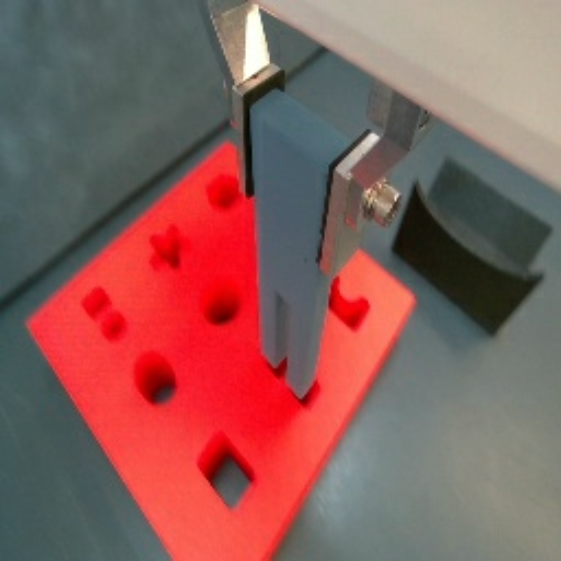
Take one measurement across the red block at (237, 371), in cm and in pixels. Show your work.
Real size ≈ 22.4 cm
Edge pixels: (113, 246), (325, 459)
Size in pixels = √((325 − 113)² + (459 − 246)²) = 301 px
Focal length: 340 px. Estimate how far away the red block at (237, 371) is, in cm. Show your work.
Depth = focal length × real size / size in pixels = 340 × 22.4 / 301 = 25.3 cm
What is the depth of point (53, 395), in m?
0.30
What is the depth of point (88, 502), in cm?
26.4
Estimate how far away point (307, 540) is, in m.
0.25
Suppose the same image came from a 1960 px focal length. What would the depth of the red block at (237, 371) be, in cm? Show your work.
Depth = focal length × real size / size in pixels = 1960 × 22.4 / 301 = 145.9 cm
